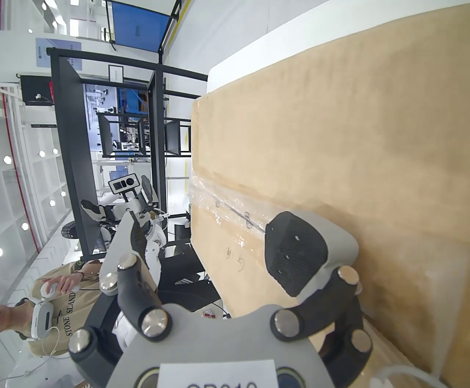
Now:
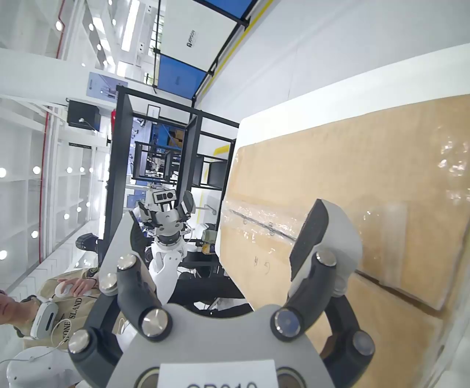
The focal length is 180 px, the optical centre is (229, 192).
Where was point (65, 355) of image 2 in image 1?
[61, 361]
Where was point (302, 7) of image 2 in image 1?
out of view
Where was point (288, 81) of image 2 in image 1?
[266, 15]
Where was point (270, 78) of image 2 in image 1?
[245, 14]
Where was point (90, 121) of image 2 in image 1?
[48, 96]
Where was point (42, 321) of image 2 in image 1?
[40, 322]
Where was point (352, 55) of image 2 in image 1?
out of view
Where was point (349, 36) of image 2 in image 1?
out of view
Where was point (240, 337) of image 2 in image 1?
on the gripper
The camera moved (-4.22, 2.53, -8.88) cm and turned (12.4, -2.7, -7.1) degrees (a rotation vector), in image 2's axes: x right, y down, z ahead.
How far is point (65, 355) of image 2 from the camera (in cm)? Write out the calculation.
In image 1: (61, 361)
Lens distortion: too large to triangulate
Estimated depth ≈ 40.4 cm
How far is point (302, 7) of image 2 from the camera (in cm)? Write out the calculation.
In image 1: out of view, so can't triangulate
Estimated depth ≈ 130.4 cm
